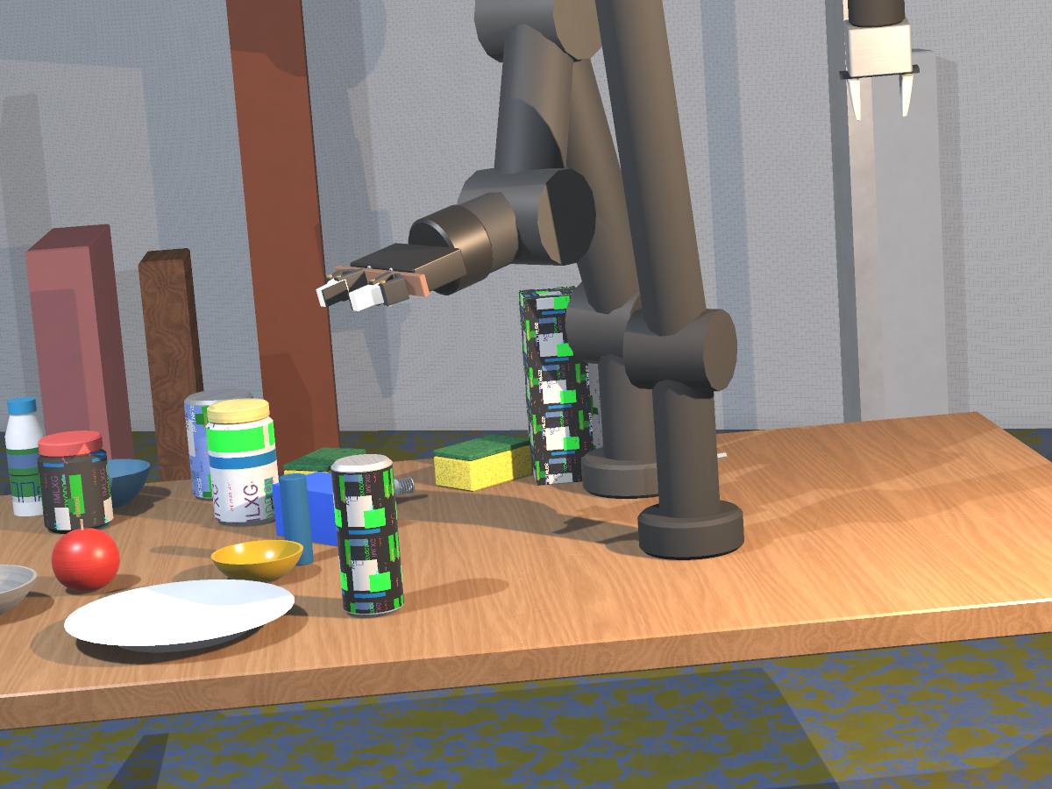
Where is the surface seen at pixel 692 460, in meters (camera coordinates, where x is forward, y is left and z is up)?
(2.043, -0.151, -0.060)

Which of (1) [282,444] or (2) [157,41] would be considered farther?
(2) [157,41]

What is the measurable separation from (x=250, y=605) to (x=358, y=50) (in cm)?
391.8

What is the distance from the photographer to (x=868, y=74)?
2.43 m

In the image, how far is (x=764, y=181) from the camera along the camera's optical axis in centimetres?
548.0

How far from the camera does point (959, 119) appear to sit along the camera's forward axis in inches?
208.93

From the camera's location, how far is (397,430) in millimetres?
5913

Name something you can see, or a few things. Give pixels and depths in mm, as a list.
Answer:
- jar (242, 461): 2272 mm
- box (554, 388): 2358 mm

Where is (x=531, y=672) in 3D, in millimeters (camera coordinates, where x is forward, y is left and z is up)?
(1822, -5, -225)

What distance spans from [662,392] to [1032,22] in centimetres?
345.0

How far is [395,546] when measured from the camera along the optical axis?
193.3 cm

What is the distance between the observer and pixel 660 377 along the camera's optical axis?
80.04 inches

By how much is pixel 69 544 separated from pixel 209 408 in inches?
10.84

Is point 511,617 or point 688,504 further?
point 688,504

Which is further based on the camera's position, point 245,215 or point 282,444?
point 245,215

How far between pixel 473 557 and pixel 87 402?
303.4 centimetres

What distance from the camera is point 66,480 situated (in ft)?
7.53

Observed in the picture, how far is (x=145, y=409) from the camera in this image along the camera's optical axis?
20.117ft
